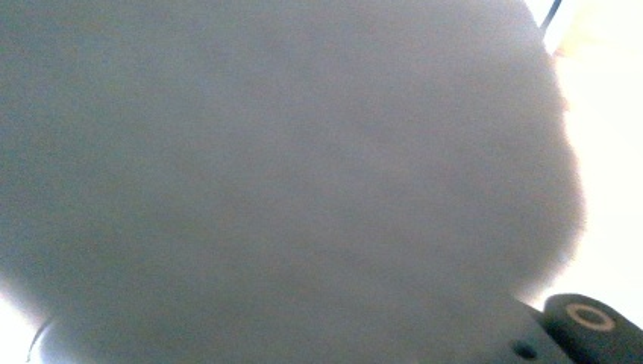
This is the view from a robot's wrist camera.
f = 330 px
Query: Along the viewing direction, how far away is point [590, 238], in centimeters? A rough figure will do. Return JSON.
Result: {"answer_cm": 15}
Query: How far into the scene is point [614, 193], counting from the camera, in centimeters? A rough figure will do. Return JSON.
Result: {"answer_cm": 15}
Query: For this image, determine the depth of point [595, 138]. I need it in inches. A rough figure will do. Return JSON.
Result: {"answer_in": 6}
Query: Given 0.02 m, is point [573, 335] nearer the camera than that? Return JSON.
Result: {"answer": false}
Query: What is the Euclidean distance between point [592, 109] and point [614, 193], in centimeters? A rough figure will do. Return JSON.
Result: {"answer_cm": 4}
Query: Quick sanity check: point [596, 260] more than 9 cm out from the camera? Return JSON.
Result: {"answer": true}
